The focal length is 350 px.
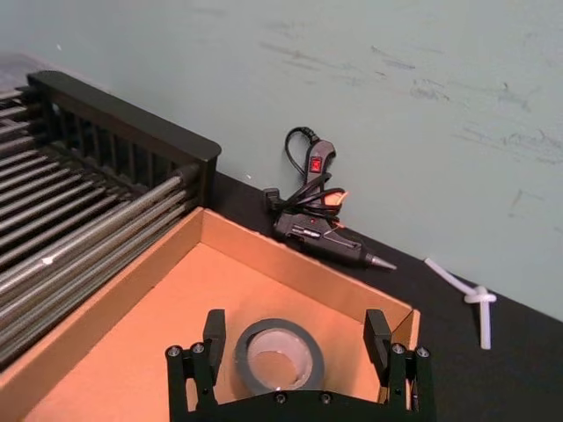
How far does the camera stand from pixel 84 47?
1.402 ft

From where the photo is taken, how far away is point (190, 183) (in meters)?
0.280

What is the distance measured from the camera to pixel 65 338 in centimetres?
19.9

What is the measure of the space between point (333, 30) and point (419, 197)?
173 mm

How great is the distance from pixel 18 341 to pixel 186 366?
0.379 feet

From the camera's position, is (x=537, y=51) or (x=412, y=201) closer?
(x=537, y=51)

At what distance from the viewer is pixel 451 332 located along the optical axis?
30.8cm

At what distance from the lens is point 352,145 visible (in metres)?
0.340

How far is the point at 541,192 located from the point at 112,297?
1.142ft

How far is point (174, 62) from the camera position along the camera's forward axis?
0.381 meters

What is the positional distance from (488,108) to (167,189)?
0.858 ft

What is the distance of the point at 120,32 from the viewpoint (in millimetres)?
393

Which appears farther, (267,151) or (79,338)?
(267,151)

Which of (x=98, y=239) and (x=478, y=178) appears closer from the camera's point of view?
(x=98, y=239)

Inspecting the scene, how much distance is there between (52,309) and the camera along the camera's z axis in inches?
8.05

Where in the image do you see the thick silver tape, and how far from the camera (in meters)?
[278, 354], 0.255 meters

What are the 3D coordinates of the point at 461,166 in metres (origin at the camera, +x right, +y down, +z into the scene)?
(0.159, -0.044, 0.308)

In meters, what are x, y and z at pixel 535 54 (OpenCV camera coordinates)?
(0.182, -0.117, 0.249)
